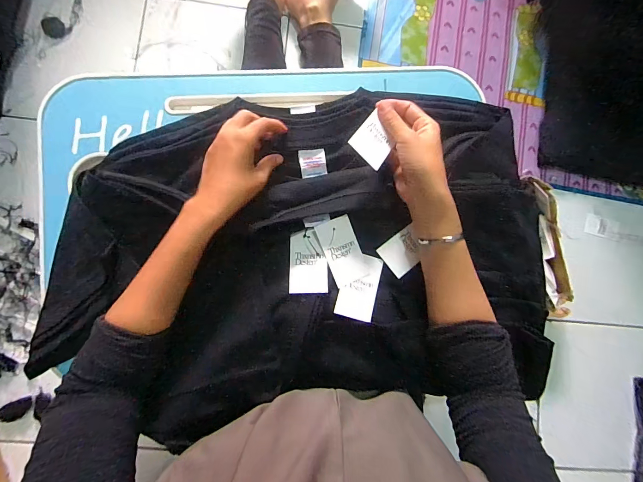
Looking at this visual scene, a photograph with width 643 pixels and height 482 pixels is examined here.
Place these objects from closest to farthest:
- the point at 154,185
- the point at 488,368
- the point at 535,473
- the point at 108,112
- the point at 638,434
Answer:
the point at 535,473
the point at 488,368
the point at 154,185
the point at 108,112
the point at 638,434

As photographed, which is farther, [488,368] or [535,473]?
[488,368]

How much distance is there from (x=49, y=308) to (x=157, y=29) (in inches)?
24.03

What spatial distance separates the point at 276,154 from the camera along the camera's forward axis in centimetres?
41.0

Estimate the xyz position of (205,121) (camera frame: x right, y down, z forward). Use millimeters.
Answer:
(-151, -156, 420)

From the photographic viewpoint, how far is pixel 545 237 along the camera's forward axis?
0.643 metres

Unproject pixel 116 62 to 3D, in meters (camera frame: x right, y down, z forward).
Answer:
(-0.422, -0.367, 0.662)

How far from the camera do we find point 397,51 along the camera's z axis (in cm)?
71.8

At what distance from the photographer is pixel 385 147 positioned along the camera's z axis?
0.375m

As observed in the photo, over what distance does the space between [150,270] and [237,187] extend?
12.4 centimetres

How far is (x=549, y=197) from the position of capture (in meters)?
0.621

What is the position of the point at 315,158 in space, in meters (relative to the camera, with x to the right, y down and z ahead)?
(-0.008, -0.107, 0.419)

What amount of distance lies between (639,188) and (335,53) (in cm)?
76.0

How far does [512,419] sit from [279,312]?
26.1 centimetres

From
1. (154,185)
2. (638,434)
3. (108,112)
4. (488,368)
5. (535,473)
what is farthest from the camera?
(638,434)

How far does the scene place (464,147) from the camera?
411 mm

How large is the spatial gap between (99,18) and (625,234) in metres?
1.246

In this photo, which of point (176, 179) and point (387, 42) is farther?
point (387, 42)

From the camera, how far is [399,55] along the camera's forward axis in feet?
2.352

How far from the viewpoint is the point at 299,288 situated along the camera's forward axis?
379mm

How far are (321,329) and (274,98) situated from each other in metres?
0.313

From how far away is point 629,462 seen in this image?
0.665 m

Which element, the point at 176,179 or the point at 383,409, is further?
the point at 176,179
